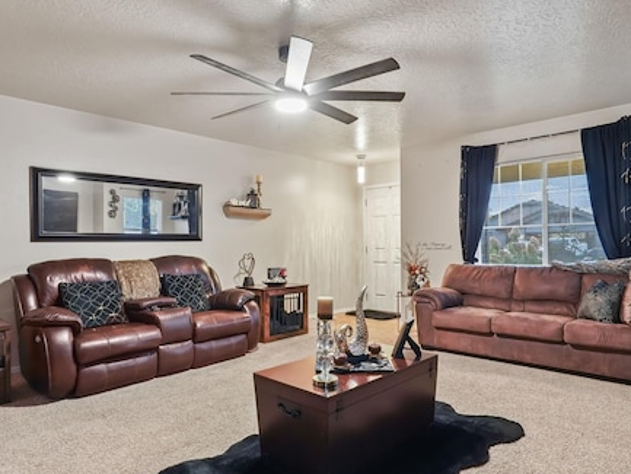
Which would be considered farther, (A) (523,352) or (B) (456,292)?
(B) (456,292)

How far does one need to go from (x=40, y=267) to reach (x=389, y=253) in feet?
17.2

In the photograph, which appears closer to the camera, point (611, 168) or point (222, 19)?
point (222, 19)

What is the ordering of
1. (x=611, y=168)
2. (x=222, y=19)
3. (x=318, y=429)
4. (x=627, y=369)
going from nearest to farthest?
(x=318, y=429)
(x=222, y=19)
(x=627, y=369)
(x=611, y=168)

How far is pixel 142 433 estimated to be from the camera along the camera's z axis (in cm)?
275

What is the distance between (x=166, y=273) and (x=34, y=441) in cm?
236

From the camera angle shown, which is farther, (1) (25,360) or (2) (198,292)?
(2) (198,292)

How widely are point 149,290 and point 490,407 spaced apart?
133 inches

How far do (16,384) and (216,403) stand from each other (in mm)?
1956

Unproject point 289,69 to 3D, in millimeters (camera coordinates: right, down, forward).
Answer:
(-165, -1038, 2795)

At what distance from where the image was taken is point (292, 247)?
22.4 feet

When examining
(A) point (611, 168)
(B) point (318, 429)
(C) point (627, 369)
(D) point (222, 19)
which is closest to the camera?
(B) point (318, 429)

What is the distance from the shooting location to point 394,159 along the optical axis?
24.6ft

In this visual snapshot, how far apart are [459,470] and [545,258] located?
370cm

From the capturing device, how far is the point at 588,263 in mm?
4497

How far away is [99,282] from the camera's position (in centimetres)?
423

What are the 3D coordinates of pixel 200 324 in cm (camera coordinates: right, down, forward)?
(-111, 84, 425)

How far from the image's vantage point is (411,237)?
6.37m

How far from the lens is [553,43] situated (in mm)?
3178

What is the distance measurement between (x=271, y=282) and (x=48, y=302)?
2.58 m

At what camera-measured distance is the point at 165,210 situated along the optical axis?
17.4 ft

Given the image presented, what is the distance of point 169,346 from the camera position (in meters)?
4.00

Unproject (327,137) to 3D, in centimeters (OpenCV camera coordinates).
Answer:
(15, -127, 576)
